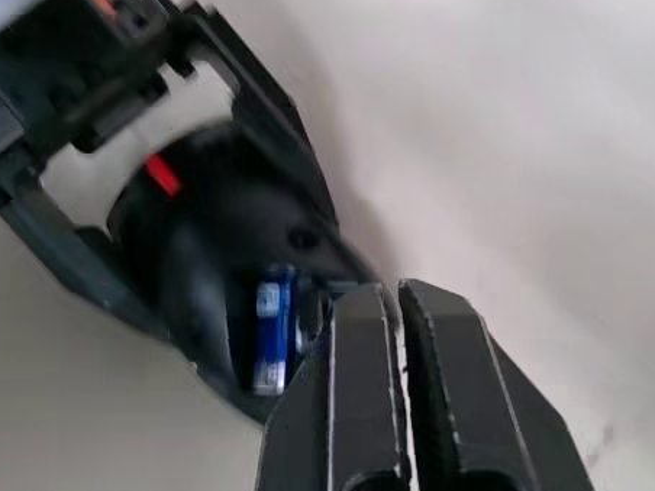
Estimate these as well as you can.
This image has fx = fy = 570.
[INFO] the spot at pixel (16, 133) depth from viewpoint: 15.7 centimetres
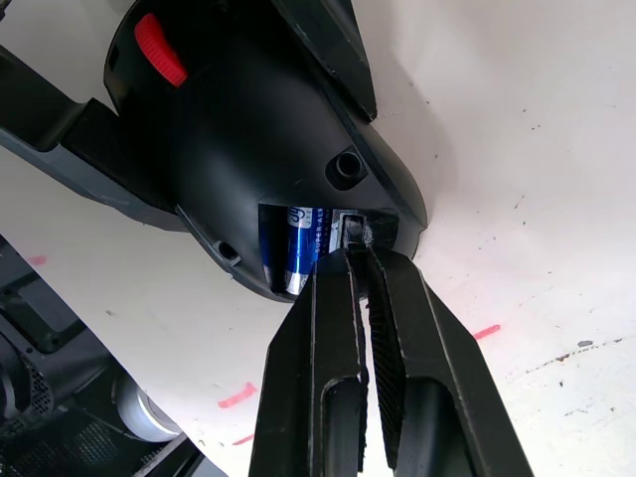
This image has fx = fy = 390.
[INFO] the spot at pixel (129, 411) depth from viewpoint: 34.2 centimetres
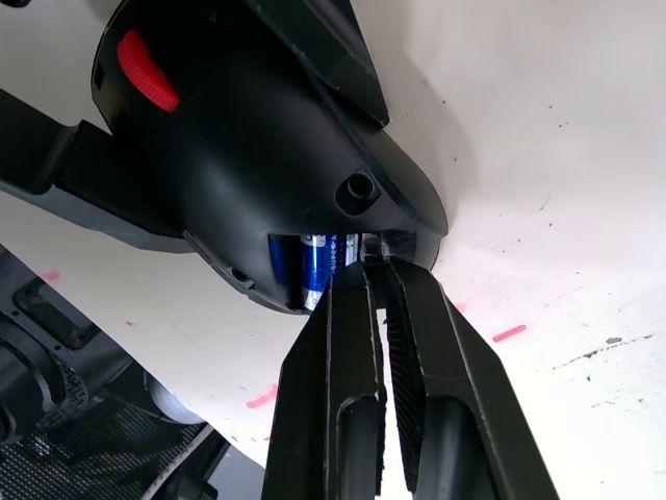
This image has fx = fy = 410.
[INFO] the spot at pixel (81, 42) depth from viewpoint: 12.3 centimetres
